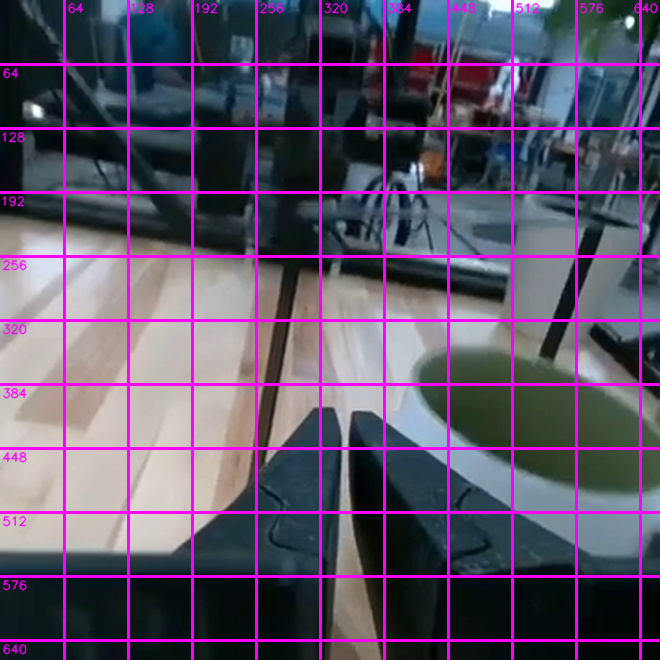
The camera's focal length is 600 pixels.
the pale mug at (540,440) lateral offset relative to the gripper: right by 4 inches
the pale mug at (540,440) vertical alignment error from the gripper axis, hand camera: down by 3 inches
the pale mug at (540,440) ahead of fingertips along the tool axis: 5 inches
